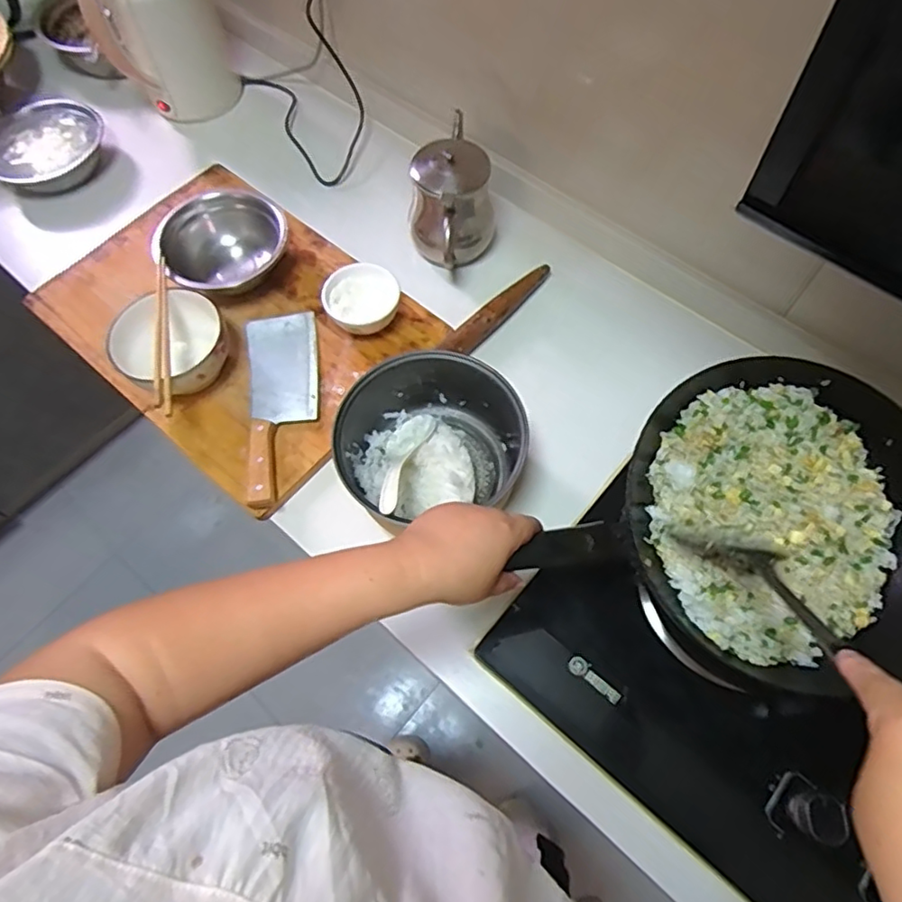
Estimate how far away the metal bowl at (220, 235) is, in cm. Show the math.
Opposite edges: (151, 241), (287, 241)
True size ≈ 18.8 cm
Size in pixels = 287 - 151 = 136 px
Focal length ≈ 600 px
Distance = focal length × true size / size in pixels = 600 × 18.8 / 136 = 82.9 cm
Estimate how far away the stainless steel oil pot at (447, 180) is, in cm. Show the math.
Opposite edges: (455, 110), (467, 264)
True size ≈ 21.6 cm
Size in pixels = √((467 - 455)² + (264 - 110)²) = 154 px
Distance = focal length × true size / size in pixels = 600 × 21.6 / 154 = 84.2 cm
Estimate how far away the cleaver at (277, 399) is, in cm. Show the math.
Opposite edges: (270, 317), (273, 505)
True size ≈ 23.7 cm
Size in pixels = √((273 - 270)² + (505 - 317)²) = 188 px
Distance = focal length × true size / size in pixels = 600 × 23.7 / 188 = 75.6 cm
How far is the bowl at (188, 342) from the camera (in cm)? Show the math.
Opposite edges: (106, 343), (230, 343)
True size ≈ 15.6 cm
Size in pixels = 230 - 106 = 124 px
Distance = focal length × true size / size in pixels = 600 × 15.6 / 124 = 75.5 cm
